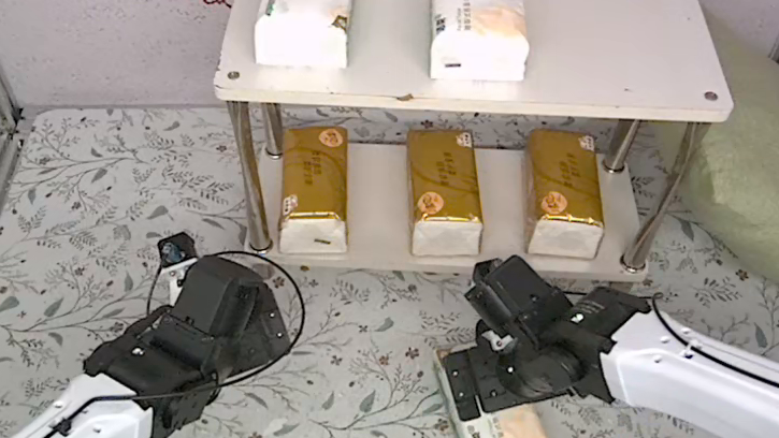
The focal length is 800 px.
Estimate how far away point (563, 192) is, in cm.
95.5
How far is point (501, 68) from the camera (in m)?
0.76
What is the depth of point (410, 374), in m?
0.96
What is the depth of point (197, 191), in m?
1.14
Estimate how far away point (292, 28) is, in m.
0.76
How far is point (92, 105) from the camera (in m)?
1.26
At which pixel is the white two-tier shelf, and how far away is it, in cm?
(572, 165), 98.6 cm
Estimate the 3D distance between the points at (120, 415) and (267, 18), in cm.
38.5
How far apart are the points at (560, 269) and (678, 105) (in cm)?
29.1
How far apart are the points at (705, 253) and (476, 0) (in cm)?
54.0
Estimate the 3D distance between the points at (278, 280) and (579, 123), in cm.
53.0
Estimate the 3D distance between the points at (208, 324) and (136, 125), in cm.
65.4
